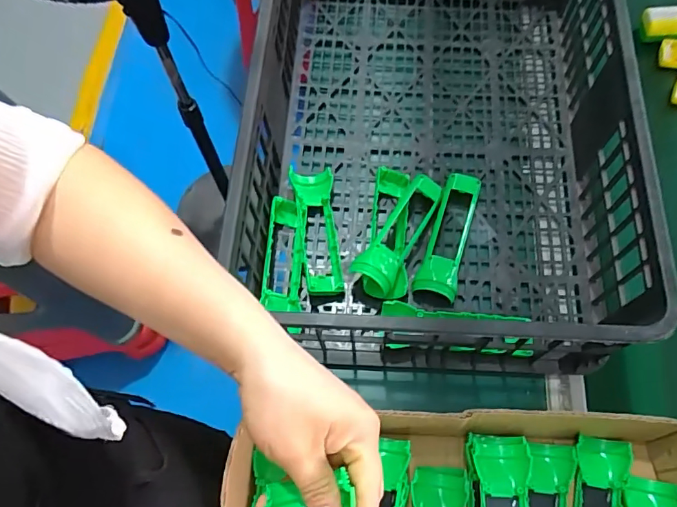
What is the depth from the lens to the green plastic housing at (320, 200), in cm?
55.6
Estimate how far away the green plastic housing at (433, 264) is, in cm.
55.1
